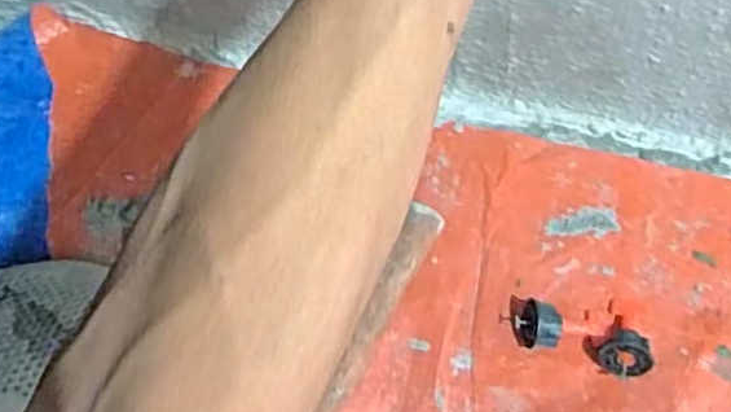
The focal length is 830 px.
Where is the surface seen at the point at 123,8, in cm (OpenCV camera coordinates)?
(-19.5, -15.9, 68.7)

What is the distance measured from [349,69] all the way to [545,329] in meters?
0.342

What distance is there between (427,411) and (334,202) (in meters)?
0.342

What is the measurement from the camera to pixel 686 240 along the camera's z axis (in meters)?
0.582

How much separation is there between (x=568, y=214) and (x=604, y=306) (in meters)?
0.075

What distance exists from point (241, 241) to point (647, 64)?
0.413 meters

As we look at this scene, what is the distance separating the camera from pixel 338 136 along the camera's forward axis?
9.51 inches

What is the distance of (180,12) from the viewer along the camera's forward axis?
664 mm

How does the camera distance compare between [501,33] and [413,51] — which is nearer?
[413,51]

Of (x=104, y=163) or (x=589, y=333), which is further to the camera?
(x=104, y=163)

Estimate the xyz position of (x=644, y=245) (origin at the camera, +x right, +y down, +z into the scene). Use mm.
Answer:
(201, 28, 586)

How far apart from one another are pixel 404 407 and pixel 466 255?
0.118 metres

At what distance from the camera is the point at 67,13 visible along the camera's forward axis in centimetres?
71.7

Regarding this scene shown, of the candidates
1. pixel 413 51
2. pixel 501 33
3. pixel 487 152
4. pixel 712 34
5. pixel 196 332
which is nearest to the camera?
pixel 196 332

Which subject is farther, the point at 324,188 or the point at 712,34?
the point at 712,34

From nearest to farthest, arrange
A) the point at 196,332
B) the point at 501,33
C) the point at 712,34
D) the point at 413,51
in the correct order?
1. the point at 196,332
2. the point at 413,51
3. the point at 712,34
4. the point at 501,33

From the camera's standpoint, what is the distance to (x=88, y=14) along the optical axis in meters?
0.707

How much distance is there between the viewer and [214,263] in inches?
8.95

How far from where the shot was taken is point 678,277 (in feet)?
1.871

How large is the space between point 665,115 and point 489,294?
0.184 m

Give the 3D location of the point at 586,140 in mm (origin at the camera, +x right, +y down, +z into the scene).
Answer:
(171, -50, 631)

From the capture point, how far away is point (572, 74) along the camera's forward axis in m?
0.590

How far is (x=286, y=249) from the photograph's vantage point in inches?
9.02
